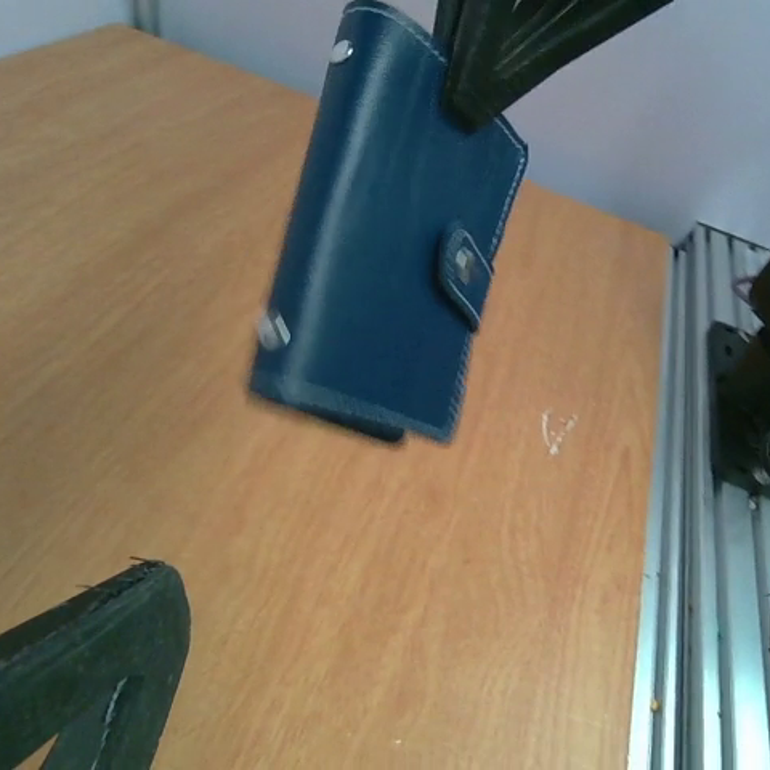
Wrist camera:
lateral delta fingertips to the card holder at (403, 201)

2.1 cm to the left

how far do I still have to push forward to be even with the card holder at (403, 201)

9.9 cm

